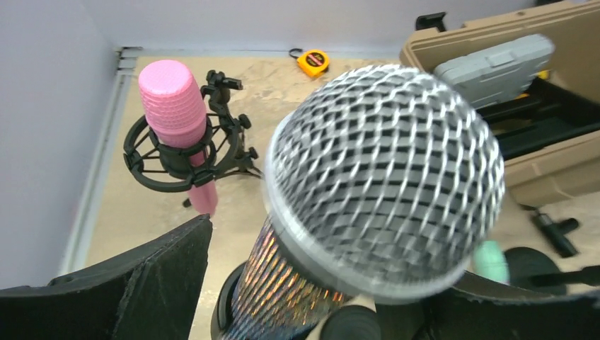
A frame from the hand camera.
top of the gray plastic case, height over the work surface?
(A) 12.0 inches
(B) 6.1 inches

B

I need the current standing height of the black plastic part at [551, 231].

0.9 inches.

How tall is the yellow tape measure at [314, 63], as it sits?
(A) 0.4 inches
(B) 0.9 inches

B

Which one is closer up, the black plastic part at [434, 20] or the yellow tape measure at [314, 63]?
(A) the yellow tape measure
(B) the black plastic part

B

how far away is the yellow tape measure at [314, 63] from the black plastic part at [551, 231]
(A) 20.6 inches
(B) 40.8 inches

A

